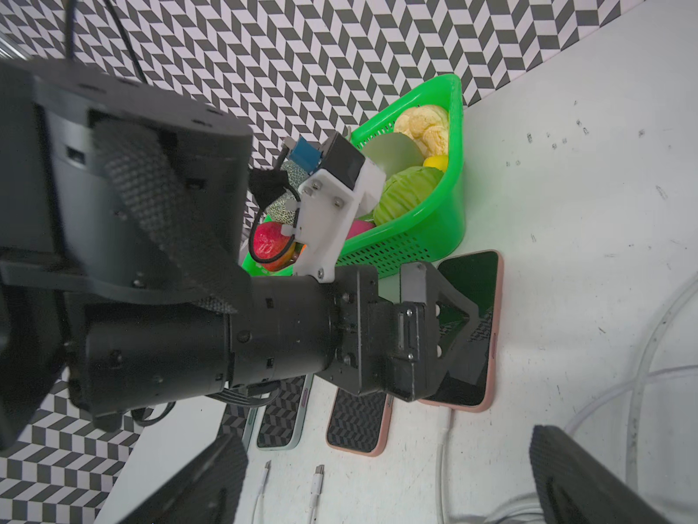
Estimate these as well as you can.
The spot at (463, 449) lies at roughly 21 cm from the camera.
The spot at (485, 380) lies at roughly 22 cm from the camera.
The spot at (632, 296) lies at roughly 20 cm from the camera.
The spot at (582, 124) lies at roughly 31 cm from the camera.
